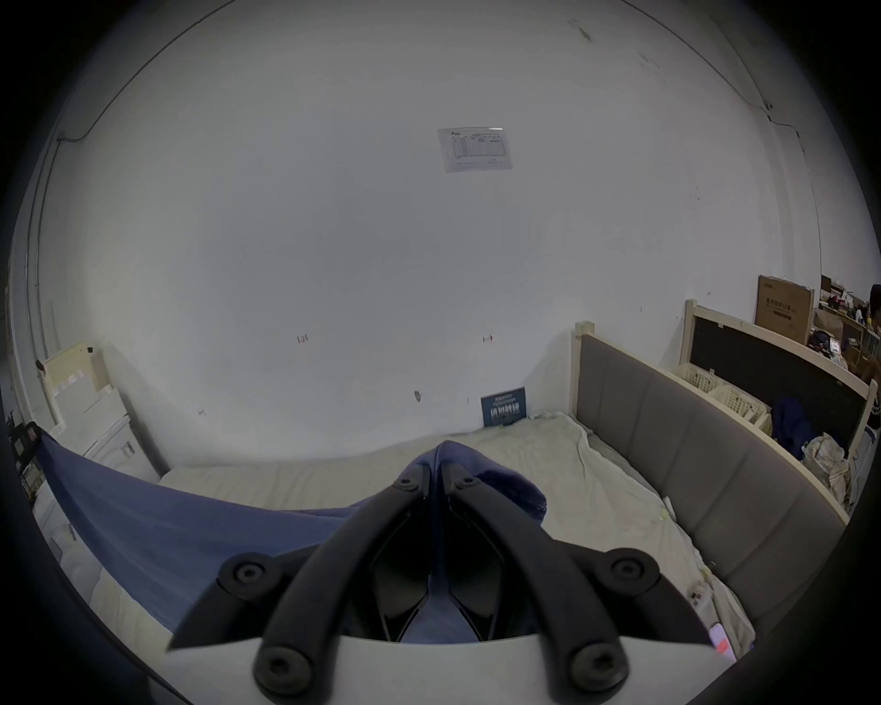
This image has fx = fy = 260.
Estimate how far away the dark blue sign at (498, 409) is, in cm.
101.6
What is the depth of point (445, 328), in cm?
84.0
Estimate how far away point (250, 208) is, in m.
0.617
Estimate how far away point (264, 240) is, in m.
0.663
